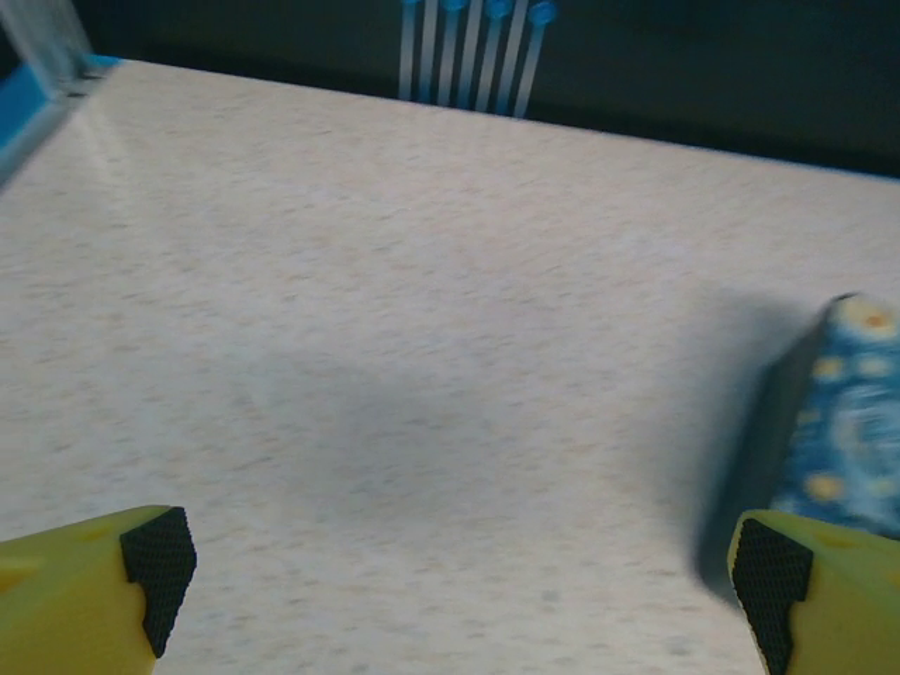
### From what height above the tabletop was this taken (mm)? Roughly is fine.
284

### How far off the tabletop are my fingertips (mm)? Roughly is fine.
190

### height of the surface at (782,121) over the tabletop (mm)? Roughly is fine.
26

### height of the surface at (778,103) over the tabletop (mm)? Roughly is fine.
42

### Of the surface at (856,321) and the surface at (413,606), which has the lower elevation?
surface at (413,606)

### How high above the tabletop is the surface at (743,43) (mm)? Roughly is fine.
86

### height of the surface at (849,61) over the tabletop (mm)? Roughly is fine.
85

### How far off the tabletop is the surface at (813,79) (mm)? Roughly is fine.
67

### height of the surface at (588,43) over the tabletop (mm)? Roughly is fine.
66

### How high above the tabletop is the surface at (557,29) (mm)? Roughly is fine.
74

